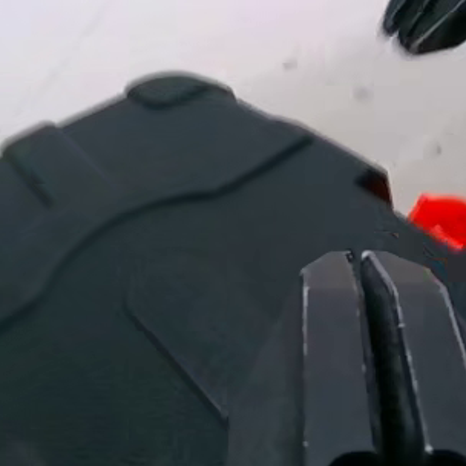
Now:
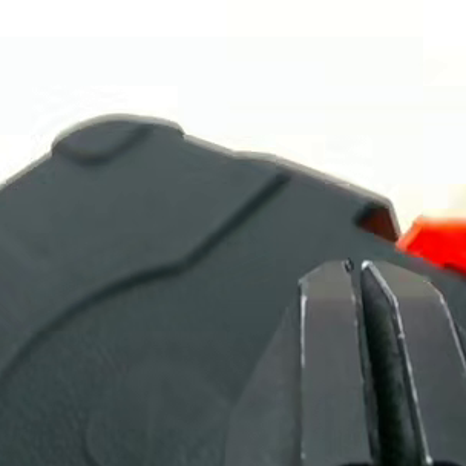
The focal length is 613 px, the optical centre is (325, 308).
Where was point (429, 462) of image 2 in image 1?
on the gripper
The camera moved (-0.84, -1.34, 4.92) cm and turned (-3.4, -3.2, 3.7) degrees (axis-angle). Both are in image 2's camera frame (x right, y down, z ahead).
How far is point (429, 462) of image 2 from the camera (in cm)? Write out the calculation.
Same point in image 1: it moves with the camera, so can't triangulate
Depth by eye ≈ 5.7 cm
